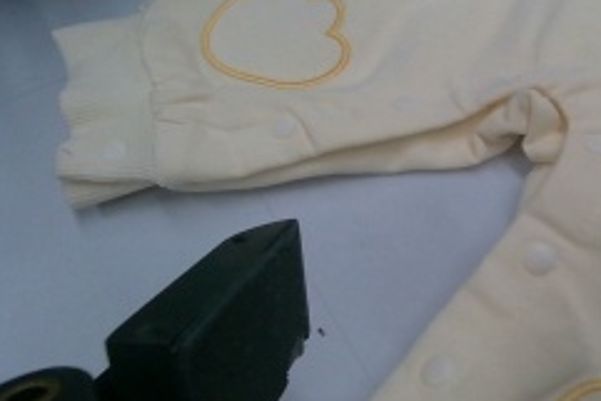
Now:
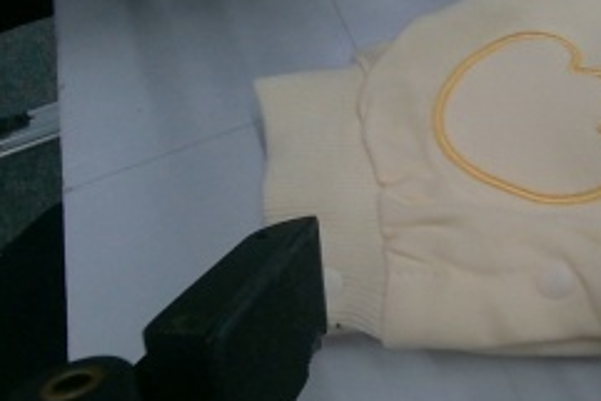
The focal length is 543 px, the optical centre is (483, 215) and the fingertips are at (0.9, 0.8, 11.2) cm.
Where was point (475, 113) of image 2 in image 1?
[233, 35]
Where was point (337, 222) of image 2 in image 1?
[119, 110]
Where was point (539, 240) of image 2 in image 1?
[274, 104]
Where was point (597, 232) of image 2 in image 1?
[319, 96]
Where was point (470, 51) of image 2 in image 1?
out of view
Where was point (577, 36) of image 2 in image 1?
out of view
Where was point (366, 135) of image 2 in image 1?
[143, 55]
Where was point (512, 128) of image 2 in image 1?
[262, 41]
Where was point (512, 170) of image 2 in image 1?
[261, 68]
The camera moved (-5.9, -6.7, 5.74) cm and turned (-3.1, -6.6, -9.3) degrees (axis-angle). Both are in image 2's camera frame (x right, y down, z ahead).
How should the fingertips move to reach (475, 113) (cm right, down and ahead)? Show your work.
Same point in image 1: (233, 35)
Lens distortion: small
With the camera's turn undone = (233, 35) rotated by (3.1, 6.6, 9.3) degrees = (334, -22)
Shift in x = 334 − 475 = -141 px
Pixels from centre = 334 − 483 = -149 px
Depth = (focal length × move right − pixels from centre × move ahead) ÷ shift = (543 × (-5.9) − (-149) × 5.74) ÷ (-141) = (-3203.7 − (-855.26)) ÷ (-141) = -2348.44 ÷ (-141) = 16.7 cm
Right of the camera = (x − centre x) × depth ÷ focal length = (475 − 483) × 16.7 ÷ 543 = -0.2 cm
Down from the camera = (y − centre y) × depth ÷ focal length = (113 − 215) × 16.7 ÷ 543 = -3.1 cm
Offset = (right, down, depth) − fingertips = (-0.2, -3.1, 16.7) − (0.9, 0.8, 11.2) = (-1.1, -3.9, 5.5) cm
Is that point where the fingertips would close? no
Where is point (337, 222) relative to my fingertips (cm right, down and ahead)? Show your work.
Same point in image 1: (119, 110)
Lens distortion: small
With the camera's turn undone = (119, 110) rotated by (3.1, 6.6, 9.3) degrees = (221, 37)
Shift in y = 37 − 222 = -185 px
Pixels from centre = 37 − 215 = -178 px
Depth = (focal length × move down − pixels from centre × move ahead) ÷ shift = (543 × (-6.7) − (-178) × 5.74) ÷ (-185) = (-3638.1 − (-1021.72)) ÷ (-185) = -2616.38 ÷ (-185) = 14.1 cm
Right of the camera = (x − centre x) × depth ÷ focal length = (337 − 483) × 14.1 ÷ 543 = -3.8 cm
Down from the camera = (y − centre y) × depth ÷ focal length = (222 − 215) × 14.1 ÷ 543 = 0.2 cm
Offset = (right, down, depth) − fingertips = (-3.8, 0.2, 14.1) − (0.9, 0.8, 11.2) = (-4.7, -0.6, 2.9) cm
Is that point where the fingertips would close? no
